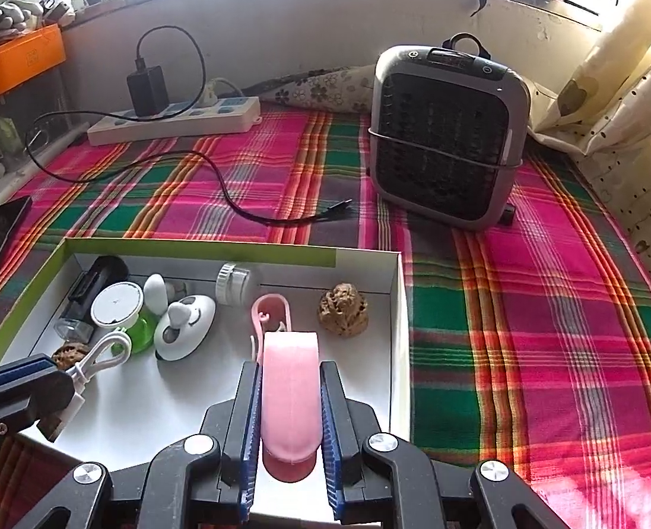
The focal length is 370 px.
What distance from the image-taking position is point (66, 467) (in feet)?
0.45

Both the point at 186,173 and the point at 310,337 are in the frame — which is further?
the point at 186,173

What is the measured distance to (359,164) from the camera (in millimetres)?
361

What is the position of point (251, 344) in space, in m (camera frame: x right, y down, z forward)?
(-0.042, 0.045, 0.200)

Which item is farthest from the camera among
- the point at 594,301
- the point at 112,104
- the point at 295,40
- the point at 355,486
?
the point at 112,104

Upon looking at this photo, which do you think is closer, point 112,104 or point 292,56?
point 292,56

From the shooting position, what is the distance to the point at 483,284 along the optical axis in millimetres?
236

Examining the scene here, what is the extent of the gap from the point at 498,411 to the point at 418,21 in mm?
479

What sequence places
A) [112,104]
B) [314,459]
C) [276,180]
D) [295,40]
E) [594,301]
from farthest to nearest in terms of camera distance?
[112,104] → [295,40] → [276,180] → [594,301] → [314,459]

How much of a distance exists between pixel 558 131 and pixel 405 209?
11.22 inches

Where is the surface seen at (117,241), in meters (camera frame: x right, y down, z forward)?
(-0.140, -0.017, 0.219)

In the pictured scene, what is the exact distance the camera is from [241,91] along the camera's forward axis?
50.0 cm

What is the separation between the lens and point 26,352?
0.588 feet

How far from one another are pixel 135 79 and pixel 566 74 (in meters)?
0.62

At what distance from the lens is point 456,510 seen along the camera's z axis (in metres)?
0.06

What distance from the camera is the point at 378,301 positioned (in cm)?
22.3

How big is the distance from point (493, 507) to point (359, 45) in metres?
0.53

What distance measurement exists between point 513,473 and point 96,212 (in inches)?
14.59

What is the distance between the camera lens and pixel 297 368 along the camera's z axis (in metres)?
0.11

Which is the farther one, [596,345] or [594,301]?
[594,301]

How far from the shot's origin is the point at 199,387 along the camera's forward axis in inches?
7.06

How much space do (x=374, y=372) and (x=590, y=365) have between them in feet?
0.49

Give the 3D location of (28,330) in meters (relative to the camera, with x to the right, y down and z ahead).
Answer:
(-0.198, 0.043, 0.183)
